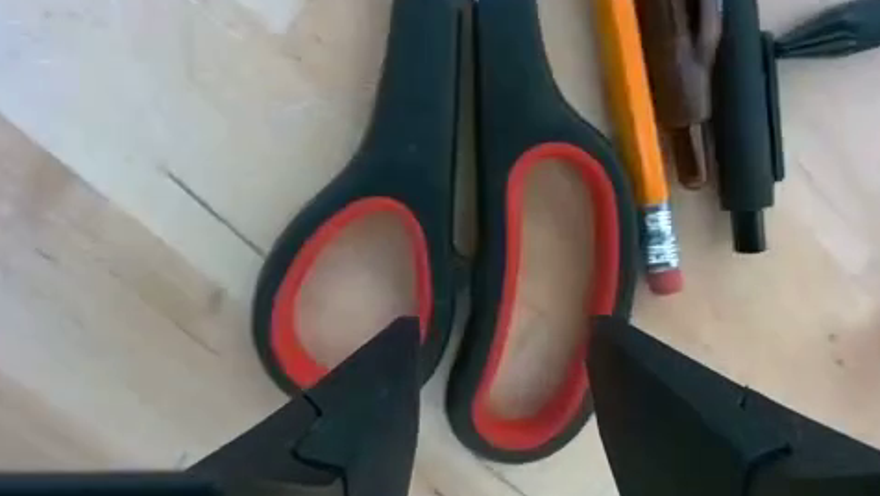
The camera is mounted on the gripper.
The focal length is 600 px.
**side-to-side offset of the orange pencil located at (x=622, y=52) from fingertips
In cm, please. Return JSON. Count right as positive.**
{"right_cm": 2.0}

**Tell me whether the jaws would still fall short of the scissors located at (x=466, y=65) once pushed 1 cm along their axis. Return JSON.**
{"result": true}

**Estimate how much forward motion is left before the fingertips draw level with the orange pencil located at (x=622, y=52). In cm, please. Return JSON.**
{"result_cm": 2.2}

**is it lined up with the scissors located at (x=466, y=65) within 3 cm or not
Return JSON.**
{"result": false}

